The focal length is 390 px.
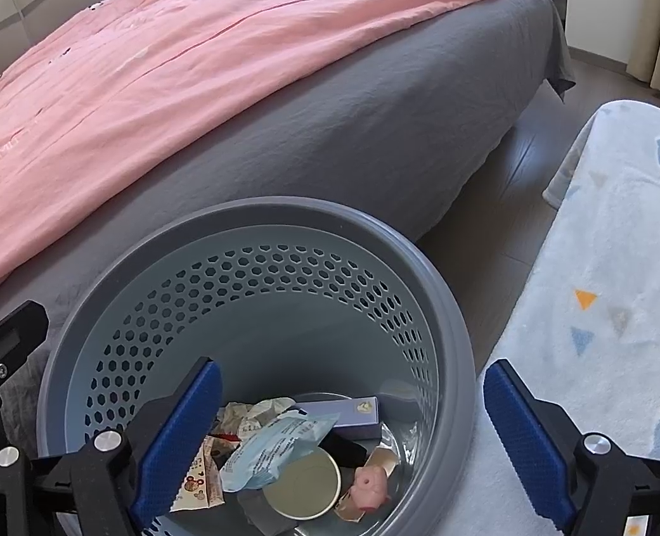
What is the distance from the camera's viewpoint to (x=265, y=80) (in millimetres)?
344

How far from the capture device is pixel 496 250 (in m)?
0.826

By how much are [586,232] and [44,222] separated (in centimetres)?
41.0

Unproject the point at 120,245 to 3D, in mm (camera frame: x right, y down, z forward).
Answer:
(-168, -17, 278)

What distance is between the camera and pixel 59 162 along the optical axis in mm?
283

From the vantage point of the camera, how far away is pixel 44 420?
0.179 m

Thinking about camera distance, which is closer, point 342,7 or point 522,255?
point 342,7

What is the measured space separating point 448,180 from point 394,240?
0.394 metres

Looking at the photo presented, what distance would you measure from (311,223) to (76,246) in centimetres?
19.7

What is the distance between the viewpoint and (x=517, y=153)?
40.49 inches

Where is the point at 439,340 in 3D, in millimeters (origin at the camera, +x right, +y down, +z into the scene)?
(52, 35, 180)

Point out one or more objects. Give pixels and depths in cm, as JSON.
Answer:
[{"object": "flat box", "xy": [346, 409], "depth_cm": 37.8}, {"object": "blue-white packet", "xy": [277, 444], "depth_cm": 28.6}, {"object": "grey-blue perforated basket", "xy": [258, 210], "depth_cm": 27.3}, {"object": "paper cup", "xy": [305, 481], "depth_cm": 30.0}]

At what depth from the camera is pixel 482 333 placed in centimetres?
70.5

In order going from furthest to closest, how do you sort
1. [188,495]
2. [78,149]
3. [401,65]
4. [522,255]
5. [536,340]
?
[522,255] → [401,65] → [78,149] → [188,495] → [536,340]

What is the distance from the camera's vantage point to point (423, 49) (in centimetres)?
44.7

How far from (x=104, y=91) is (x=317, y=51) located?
24.5 cm

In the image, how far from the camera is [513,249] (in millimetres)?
816

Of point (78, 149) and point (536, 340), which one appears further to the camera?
point (78, 149)
